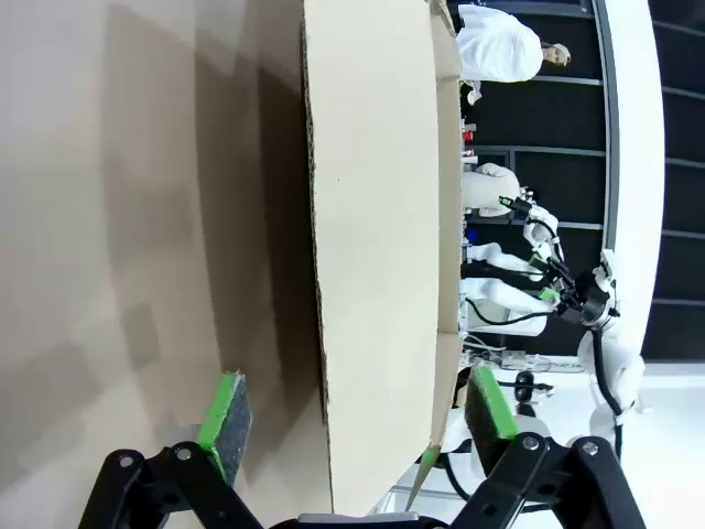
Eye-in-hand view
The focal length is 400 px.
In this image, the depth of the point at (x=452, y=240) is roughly 51.9 centimeters.
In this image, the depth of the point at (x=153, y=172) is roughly 15.4 centimeters.
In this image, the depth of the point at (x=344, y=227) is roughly 17.9 centimeters.
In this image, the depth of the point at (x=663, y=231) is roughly 381.4 centimeters.
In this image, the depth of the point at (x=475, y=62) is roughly 270.9 centimeters.
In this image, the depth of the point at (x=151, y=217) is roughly 15.6 centimeters.
